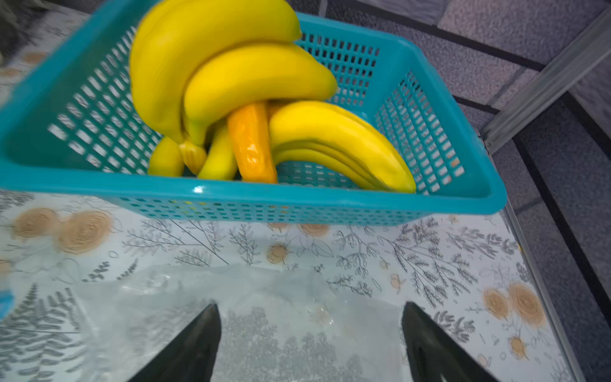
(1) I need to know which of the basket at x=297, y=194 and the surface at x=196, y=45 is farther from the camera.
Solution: the surface at x=196, y=45
